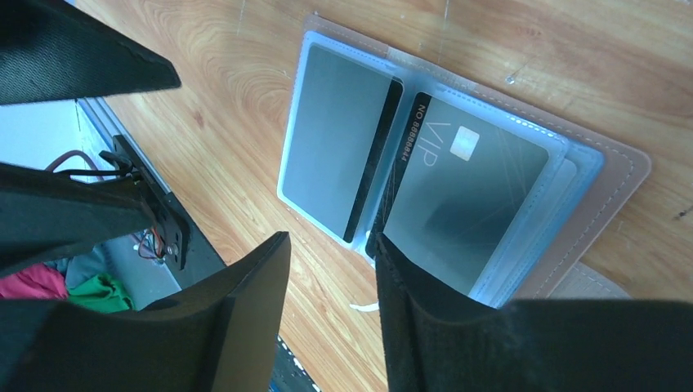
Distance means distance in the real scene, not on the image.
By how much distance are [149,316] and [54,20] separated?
12.6cm

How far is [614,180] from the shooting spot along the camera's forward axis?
4.31 inches

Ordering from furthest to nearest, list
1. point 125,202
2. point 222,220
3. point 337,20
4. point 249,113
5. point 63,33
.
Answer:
1. point 222,220
2. point 249,113
3. point 337,20
4. point 63,33
5. point 125,202

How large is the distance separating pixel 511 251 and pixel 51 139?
0.749 m

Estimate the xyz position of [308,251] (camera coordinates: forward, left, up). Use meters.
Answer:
(0.233, 0.023, -0.038)

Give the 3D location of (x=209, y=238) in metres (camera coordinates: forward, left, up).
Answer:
(0.343, 0.131, -0.044)

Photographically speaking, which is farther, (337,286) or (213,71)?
(213,71)

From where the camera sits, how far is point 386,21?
5.98 inches

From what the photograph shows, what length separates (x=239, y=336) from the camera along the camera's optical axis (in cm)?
7.5

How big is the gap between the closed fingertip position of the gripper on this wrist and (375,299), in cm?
6.9

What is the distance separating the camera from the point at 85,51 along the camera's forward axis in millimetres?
134

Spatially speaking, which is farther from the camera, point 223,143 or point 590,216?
point 223,143

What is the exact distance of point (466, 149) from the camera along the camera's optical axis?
0.131 m

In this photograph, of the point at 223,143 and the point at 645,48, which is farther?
the point at 223,143

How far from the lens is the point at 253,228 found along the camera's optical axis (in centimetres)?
27.8

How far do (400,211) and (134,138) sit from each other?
40.0cm

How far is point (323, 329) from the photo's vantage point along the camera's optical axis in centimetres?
24.3

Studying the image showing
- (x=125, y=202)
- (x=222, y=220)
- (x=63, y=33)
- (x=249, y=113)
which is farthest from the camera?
(x=222, y=220)

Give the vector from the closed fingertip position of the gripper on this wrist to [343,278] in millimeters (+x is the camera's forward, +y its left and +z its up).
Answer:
(66, -6, -32)

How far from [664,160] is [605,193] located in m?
0.017

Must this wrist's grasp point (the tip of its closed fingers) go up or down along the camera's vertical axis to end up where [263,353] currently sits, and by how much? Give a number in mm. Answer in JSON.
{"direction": "down", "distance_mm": 25}

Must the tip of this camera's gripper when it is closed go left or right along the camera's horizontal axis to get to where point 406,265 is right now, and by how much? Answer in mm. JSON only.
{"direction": "right", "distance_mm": 24}

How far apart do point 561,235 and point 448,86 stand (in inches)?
2.72

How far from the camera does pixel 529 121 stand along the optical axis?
4.68 inches

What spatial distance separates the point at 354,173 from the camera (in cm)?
17.0

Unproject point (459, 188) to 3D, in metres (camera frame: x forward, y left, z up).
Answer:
(0.137, -0.046, 0.002)

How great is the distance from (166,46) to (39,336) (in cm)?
33.6
